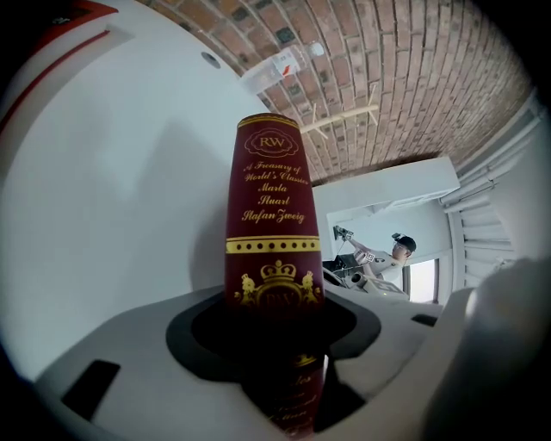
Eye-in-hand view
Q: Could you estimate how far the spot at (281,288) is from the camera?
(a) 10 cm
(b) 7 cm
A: b
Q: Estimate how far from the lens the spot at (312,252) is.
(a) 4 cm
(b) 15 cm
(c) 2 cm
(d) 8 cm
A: d
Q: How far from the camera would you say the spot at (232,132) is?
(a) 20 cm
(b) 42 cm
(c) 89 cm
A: a
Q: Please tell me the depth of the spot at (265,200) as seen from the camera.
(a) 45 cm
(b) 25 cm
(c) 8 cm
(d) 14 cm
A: c
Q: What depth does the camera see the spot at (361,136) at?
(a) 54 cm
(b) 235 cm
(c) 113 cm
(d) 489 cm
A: a
